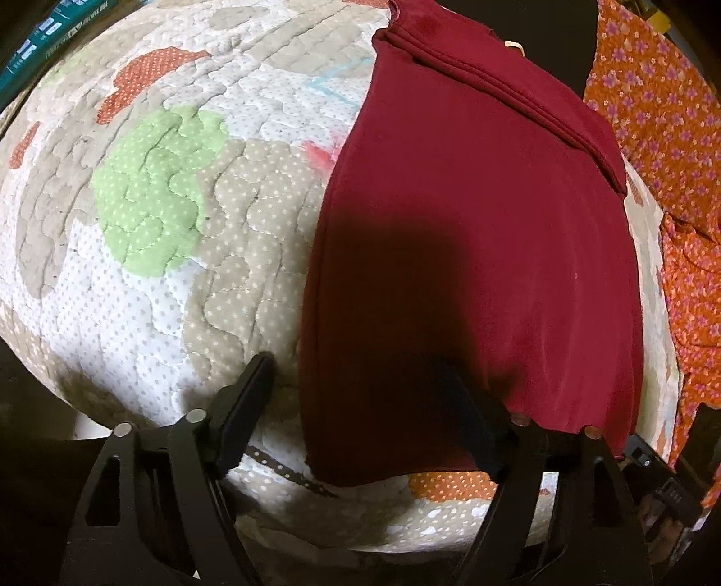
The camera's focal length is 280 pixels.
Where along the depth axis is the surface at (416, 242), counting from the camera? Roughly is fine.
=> 5 in
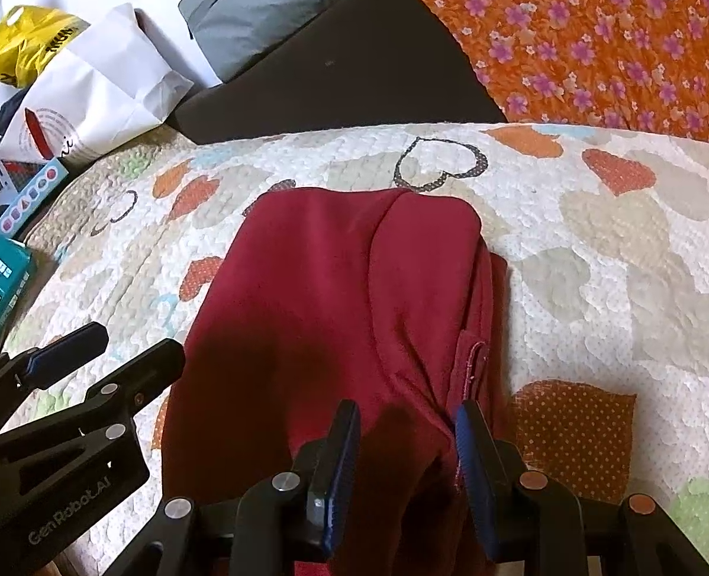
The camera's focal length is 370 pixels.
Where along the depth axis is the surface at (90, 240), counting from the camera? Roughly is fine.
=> 20 in
